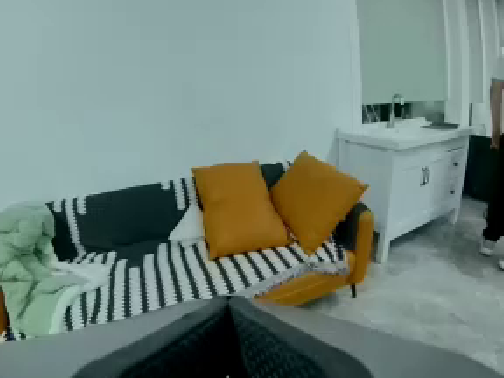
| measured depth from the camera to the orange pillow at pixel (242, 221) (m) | 1.219 |
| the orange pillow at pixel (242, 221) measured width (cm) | 34.2 |
